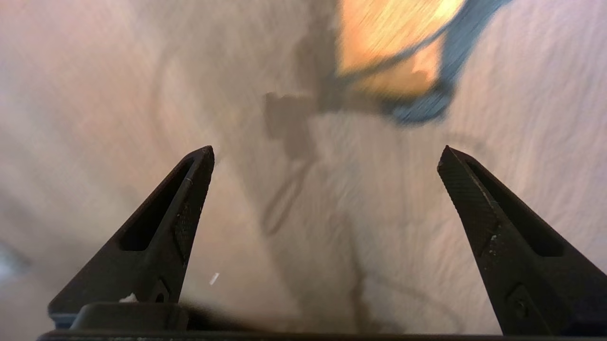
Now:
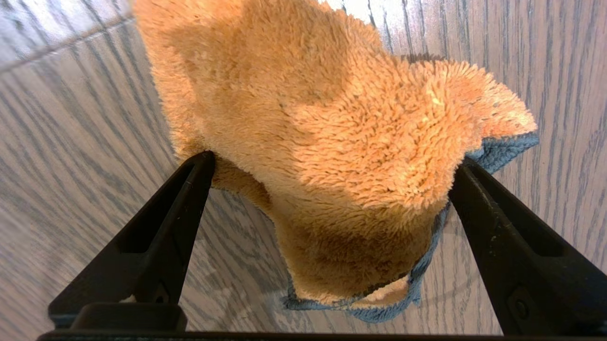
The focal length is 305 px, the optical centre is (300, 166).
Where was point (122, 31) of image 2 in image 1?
out of view
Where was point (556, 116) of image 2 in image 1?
out of view
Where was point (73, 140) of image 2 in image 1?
out of view
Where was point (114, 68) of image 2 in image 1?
out of view
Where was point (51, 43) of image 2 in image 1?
out of view
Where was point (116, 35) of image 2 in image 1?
out of view
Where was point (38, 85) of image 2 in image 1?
out of view
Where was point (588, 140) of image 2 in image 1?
out of view
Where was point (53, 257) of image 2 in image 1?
[169, 23]
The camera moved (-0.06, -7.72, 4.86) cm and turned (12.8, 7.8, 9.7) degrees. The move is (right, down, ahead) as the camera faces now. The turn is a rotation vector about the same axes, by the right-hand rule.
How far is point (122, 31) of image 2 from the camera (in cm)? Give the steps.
Same point in image 1: out of view, so can't triangulate
Estimated depth ~ 10.7 cm
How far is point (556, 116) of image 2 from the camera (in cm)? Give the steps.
Same point in image 1: out of view, so can't triangulate
Estimated depth ~ 13.6 cm
